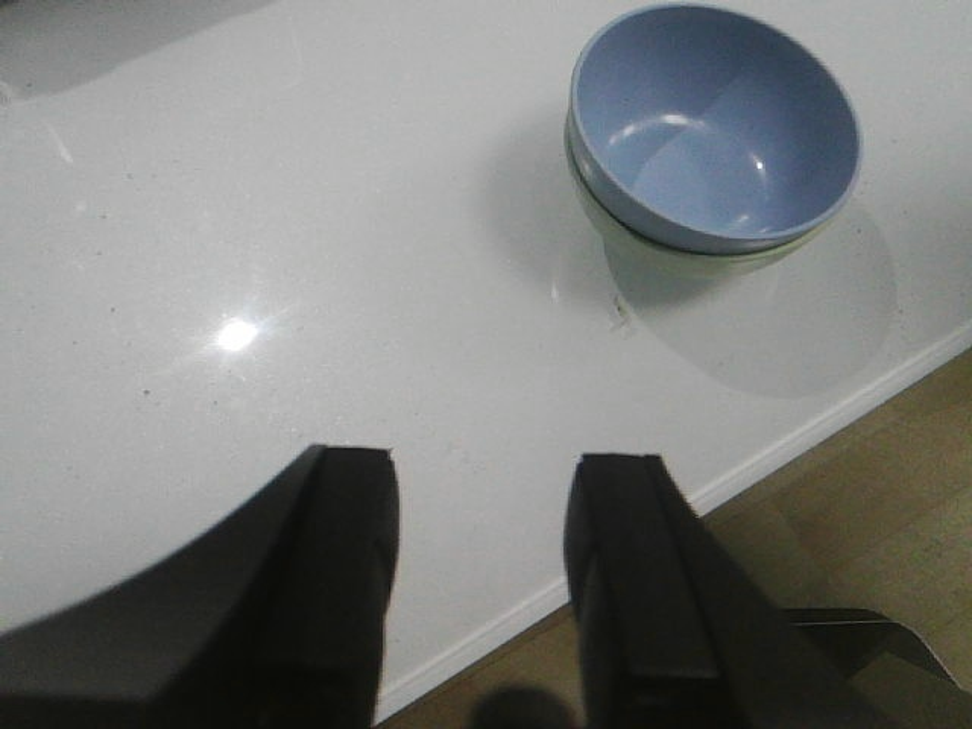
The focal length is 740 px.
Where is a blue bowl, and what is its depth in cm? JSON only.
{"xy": [714, 137], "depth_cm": 39.4}
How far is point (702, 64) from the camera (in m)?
0.38
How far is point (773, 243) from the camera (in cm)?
31.2
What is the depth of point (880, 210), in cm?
39.4
